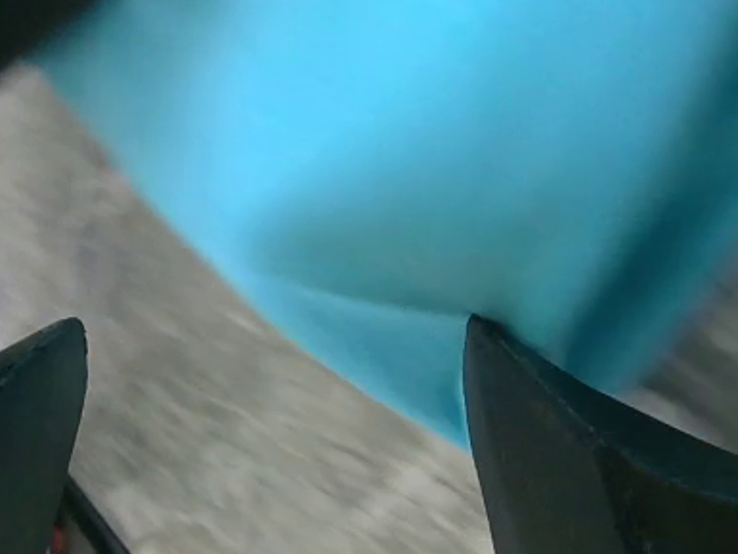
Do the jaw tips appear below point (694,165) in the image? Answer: Yes.
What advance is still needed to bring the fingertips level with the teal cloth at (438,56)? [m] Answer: Estimated 0.038 meters.
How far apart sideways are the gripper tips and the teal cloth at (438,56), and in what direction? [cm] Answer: Best guess: 3.2 centimeters right.
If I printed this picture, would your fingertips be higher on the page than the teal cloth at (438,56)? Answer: No.
